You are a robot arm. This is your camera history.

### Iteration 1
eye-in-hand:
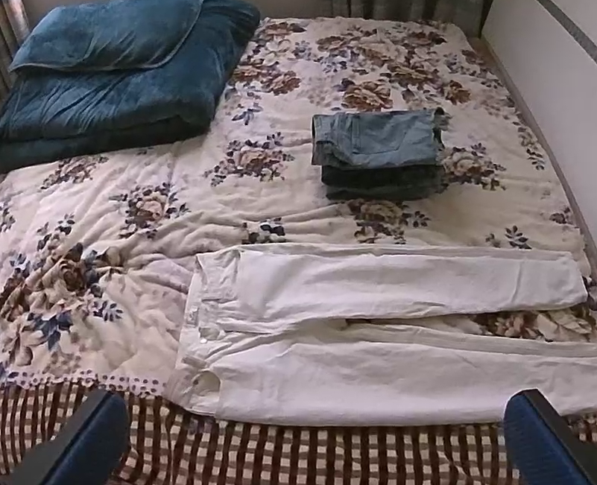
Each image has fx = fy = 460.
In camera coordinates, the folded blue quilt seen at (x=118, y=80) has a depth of 1222 millimetres.

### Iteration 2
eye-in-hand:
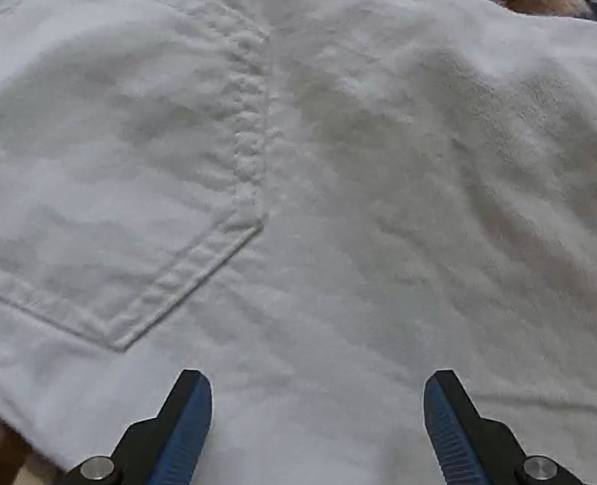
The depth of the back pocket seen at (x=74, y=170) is 120 millimetres.
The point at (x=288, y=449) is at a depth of 111 millimetres.
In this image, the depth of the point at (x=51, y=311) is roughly 110 millimetres.
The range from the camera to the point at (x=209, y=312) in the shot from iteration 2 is 116 millimetres.
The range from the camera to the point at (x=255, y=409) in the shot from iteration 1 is 716 millimetres.
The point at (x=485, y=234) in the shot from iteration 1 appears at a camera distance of 952 millimetres.
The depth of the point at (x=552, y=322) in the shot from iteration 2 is 127 millimetres.
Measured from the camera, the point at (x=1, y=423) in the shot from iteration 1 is 718 millimetres away.
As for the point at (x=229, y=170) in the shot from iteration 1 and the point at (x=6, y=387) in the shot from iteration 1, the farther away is the point at (x=229, y=170) in the shot from iteration 1.
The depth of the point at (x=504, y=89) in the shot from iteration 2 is 124 millimetres.
